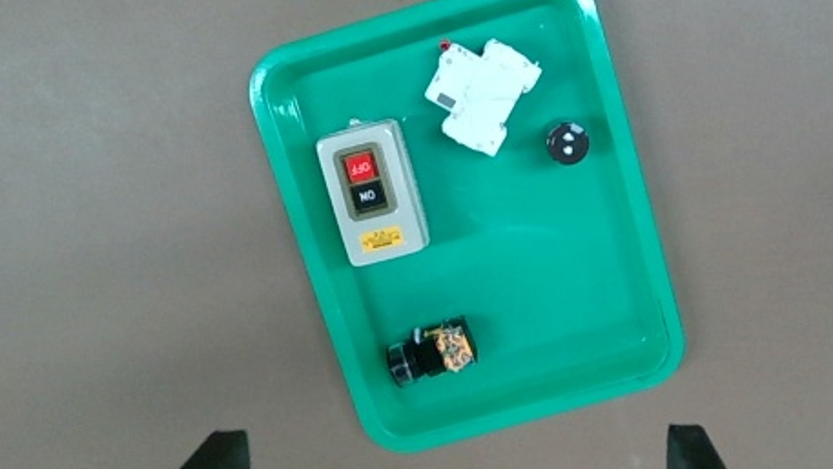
Input: depth from camera for the black capacitor at (x=567, y=143)
Output: 0.500 metres
Input: Estimate, in the real 3D scene, the distance from the green tray at (x=544, y=252) to the black capacitor at (x=567, y=143).
Output: 0.106 metres
Input: Give me the width of the green tray at (x=544, y=252), please.
Output: 0.260 metres
